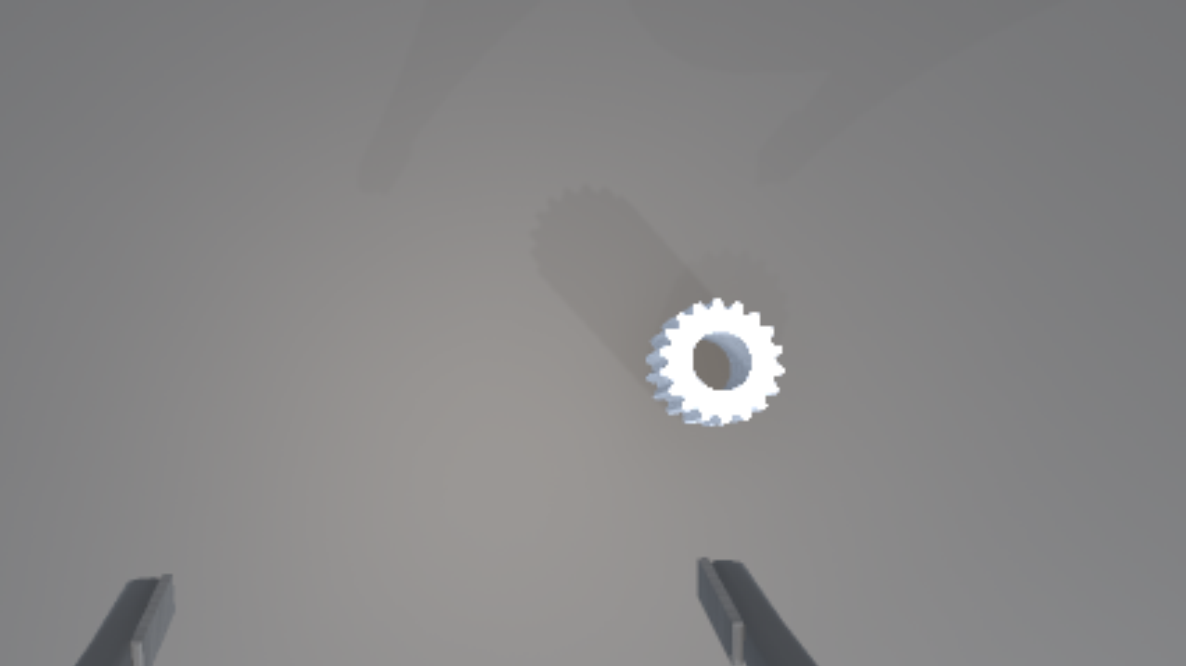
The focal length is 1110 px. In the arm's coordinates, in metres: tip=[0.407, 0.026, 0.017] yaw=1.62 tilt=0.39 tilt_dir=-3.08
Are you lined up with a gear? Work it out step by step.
Gear: pixel (741, 358)
Going straight down, the gripper lands at: (436, 539)
Gap right in the picture ≈ 0.071 m
Gap up in the picture ≈ 0.039 m
Picture right, in the arm's axes = (cos(yaw), sin(yaw)) = (cos(1.62), sin(1.62)) = (-0.049, 0.999)
Picture up, in the arm's axes = (-sin(yaw), cos(yaw)) = (-0.999, -0.049)
Move = gap right × picture right + gap up × picture up = 0.071 × (-0.049, 0.999) + 0.039 × (-0.999, -0.049) = (-0.042, 0.069) m
New position = tip + move = (0.407, 0.026) + (-0.042, 0.069) = (0.365, 0.095) m
Length of the move = √((-0.042)² + 0.069²) = 0.081 m
Lined up (within 0.02 m)? 0.081 ≥ 0.02, so no
